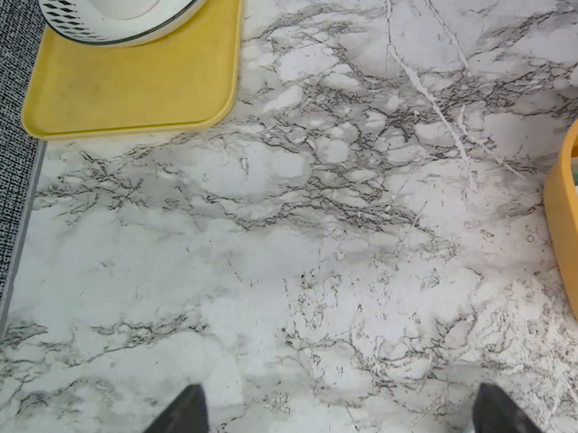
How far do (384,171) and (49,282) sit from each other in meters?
0.301

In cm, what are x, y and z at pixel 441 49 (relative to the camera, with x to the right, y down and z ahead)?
(14.0, -14.2, 31.3)

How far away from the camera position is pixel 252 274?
307 mm

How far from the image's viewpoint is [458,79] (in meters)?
0.302

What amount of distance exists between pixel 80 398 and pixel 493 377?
1.019 ft

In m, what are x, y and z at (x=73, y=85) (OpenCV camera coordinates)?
(-0.213, -0.125, 0.395)

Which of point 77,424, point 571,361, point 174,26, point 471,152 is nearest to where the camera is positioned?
point 571,361

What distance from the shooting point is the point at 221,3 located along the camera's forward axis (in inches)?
14.95

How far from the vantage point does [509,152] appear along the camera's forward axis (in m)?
0.277

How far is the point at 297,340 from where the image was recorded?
0.936ft

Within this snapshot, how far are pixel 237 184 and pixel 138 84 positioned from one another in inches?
5.89

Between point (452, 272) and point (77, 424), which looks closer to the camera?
point (452, 272)

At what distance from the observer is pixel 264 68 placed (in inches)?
13.90

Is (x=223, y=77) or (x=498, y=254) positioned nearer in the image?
(x=498, y=254)

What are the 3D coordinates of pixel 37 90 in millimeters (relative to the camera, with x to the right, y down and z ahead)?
(-248, -120, 398)

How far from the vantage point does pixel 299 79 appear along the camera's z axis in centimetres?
34.1

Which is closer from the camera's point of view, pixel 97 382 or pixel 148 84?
pixel 97 382

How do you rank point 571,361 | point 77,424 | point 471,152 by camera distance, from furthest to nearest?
1. point 77,424
2. point 471,152
3. point 571,361

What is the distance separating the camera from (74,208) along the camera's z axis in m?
0.364

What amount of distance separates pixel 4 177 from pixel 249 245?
0.295m

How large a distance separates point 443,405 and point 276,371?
4.72 inches

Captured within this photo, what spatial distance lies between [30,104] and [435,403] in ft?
1.450

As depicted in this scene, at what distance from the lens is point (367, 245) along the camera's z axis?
0.289 metres
